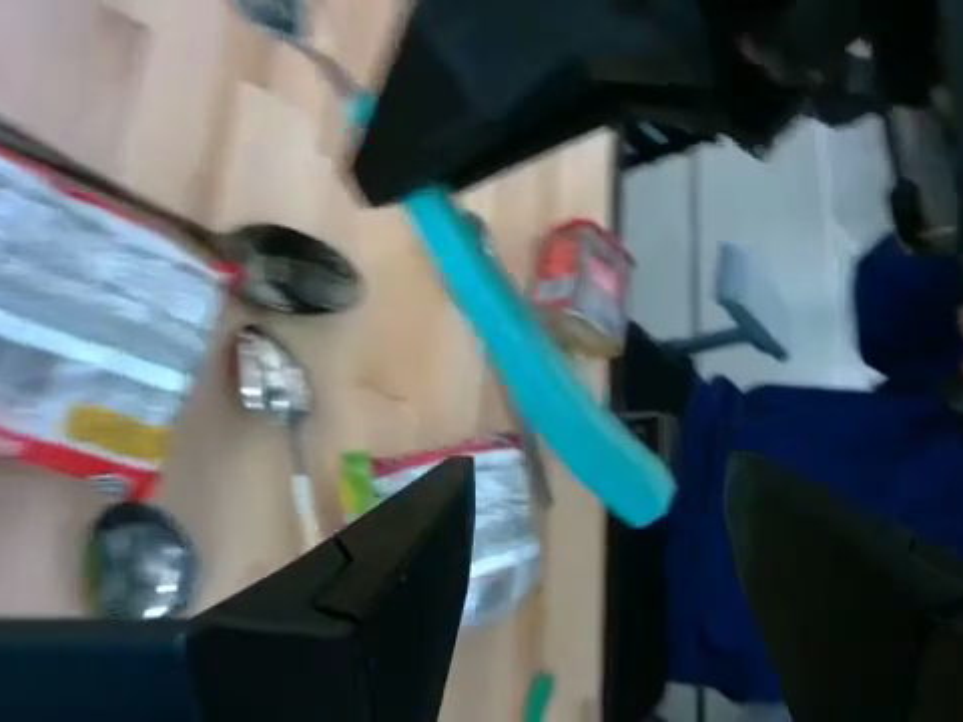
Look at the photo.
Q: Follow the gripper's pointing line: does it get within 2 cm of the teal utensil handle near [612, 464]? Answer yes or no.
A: yes
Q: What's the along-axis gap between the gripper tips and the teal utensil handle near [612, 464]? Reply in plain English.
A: It's 2.0 cm.
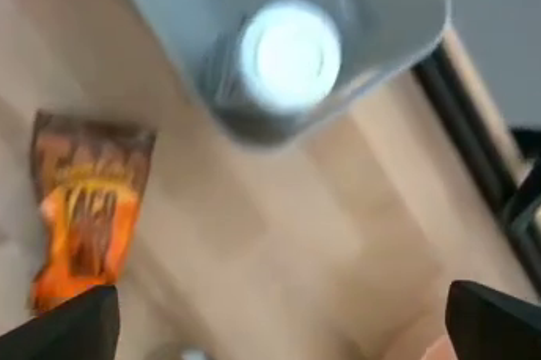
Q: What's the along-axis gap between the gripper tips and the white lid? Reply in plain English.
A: It's 13.5 cm.
